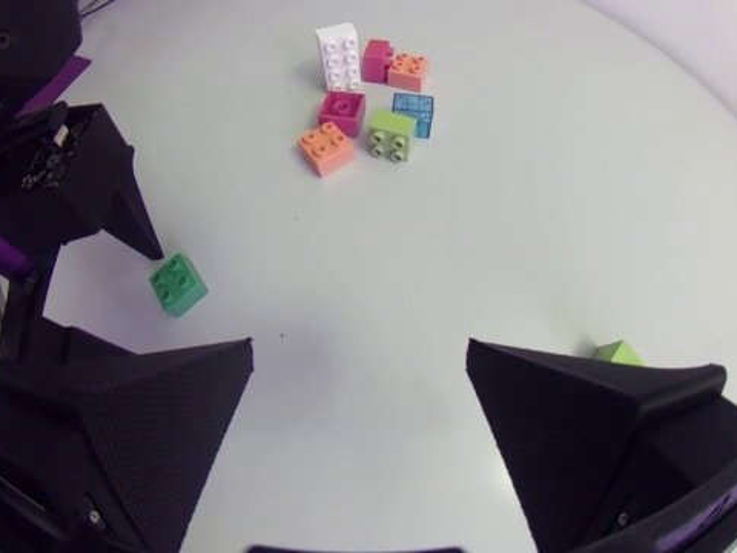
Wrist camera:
Query: Looking from the camera, on which side of the small green brick at (178, 284) would you find the orange square brick at (324, 145), left or right? Answer in JSON.
Result: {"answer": "right"}
Query: Held up as a printed transparency and seen from its reverse side, which side of the small green brick at (178, 284) would the pink brick at (380, 51) be on, left or right? Answer in JSON.
Result: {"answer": "left"}
